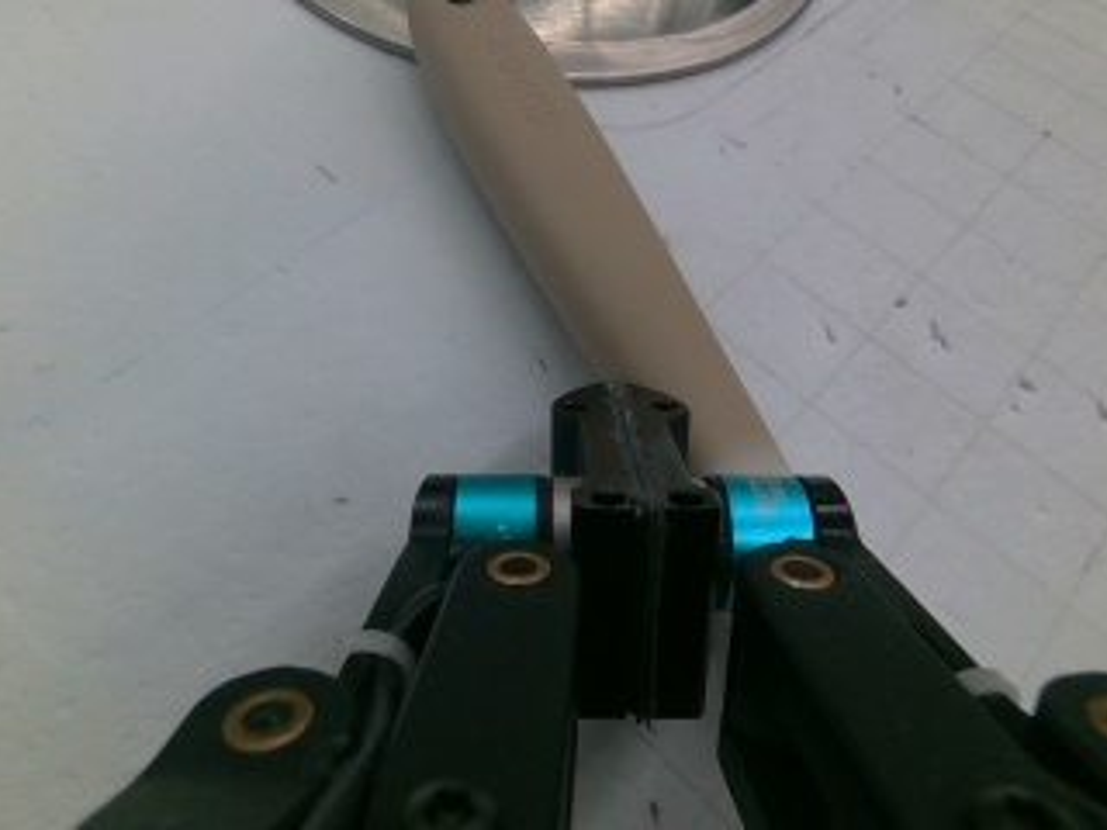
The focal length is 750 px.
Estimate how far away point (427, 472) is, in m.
0.114
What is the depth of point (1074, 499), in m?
0.122
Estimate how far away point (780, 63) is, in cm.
17.0
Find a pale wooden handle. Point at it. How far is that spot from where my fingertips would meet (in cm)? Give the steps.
Where the fingertips would meet: at (604, 464), depth ≈ 11.4 cm
Pale wooden handle: at (548, 174), depth ≈ 10.8 cm
Ahead = object depth - fingertip depth = 10.8 - 11.4 = -0.6 cm
Right of the fingertips ≈ -0.8 cm
Down from the fingertips ≈ -4.2 cm
Distance = √(ahead² + right² + down²) = √((-0.6)² + (-0.8)² + (-4.2)²) = 4.3 cm
